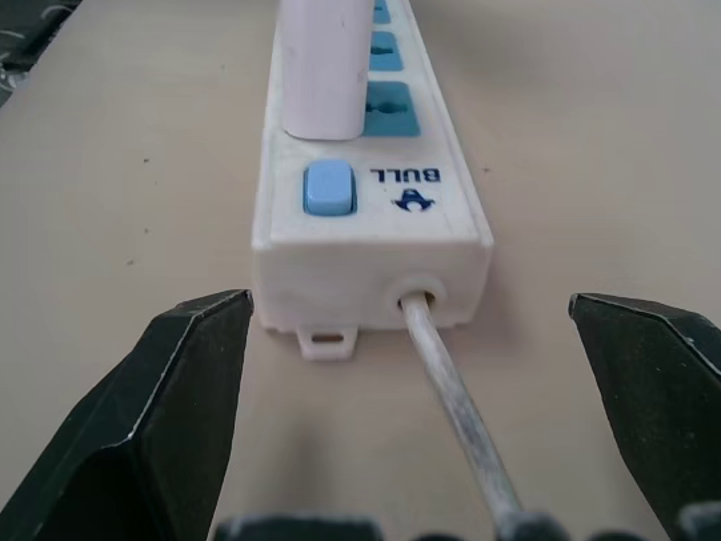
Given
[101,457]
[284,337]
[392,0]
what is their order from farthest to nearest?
[392,0], [284,337], [101,457]

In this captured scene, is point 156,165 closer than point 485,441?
No

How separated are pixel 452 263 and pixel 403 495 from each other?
5.4 cm

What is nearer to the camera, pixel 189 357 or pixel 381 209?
pixel 189 357

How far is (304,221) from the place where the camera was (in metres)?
0.125

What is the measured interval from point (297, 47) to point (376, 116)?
3.5 cm

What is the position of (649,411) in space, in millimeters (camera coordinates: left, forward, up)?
(-43, 78, -21)

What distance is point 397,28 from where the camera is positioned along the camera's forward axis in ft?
0.673

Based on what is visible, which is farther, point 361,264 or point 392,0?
point 392,0

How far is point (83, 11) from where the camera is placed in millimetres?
278

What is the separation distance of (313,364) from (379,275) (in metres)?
0.030

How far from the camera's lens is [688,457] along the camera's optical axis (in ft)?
0.229

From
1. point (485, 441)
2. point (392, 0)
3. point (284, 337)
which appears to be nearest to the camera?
point (485, 441)

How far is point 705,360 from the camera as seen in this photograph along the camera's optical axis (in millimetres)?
67

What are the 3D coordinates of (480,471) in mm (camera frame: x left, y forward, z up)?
(-22, 98, -37)

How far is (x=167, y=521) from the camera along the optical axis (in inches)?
2.46

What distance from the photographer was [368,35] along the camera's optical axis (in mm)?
132

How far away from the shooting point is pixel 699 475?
6.8cm

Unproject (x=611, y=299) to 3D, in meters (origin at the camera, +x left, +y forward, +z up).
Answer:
(-0.045, 0.093, -0.005)

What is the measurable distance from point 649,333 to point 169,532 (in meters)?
0.070

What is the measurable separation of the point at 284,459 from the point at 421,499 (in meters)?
0.032

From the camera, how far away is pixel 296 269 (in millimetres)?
125
